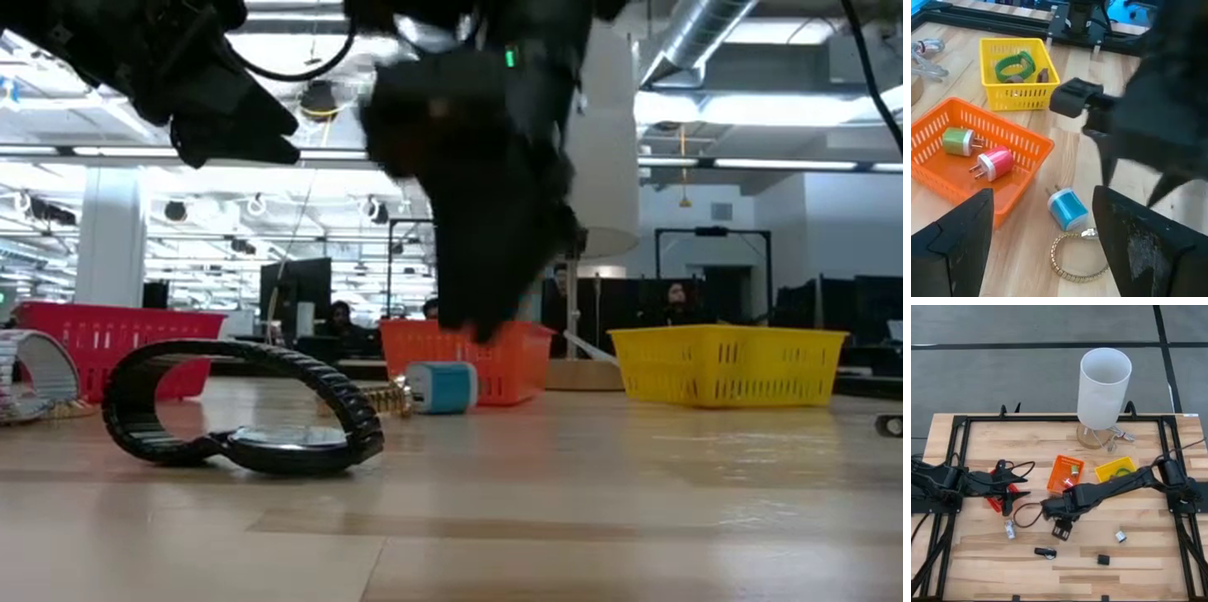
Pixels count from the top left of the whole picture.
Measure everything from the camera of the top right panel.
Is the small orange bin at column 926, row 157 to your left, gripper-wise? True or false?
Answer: true
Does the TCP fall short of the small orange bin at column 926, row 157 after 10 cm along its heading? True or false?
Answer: true
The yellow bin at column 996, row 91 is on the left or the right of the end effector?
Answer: left
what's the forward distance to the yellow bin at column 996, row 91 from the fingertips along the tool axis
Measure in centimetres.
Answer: 29.8 cm
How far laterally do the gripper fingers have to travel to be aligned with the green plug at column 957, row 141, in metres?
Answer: 0.092 m left
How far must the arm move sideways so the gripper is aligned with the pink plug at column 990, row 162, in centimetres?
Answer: 4.8 cm left
